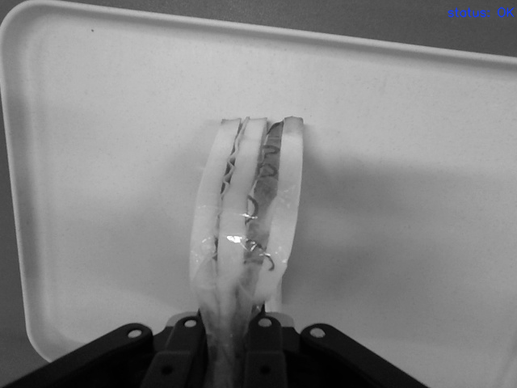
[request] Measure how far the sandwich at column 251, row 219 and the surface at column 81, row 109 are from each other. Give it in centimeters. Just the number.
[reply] 14.9
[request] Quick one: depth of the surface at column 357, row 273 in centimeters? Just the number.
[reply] 21.9
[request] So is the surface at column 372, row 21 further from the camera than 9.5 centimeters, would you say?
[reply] Yes.
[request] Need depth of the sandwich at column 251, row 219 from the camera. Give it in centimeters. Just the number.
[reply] 13.5
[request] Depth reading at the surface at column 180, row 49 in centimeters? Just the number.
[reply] 18.9
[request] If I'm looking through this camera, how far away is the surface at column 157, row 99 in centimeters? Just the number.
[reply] 19.8
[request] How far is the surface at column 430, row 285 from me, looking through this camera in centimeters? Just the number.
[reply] 21.6
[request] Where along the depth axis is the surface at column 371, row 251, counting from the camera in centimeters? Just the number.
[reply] 21.3
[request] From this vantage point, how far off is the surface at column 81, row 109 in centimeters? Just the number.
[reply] 20.5
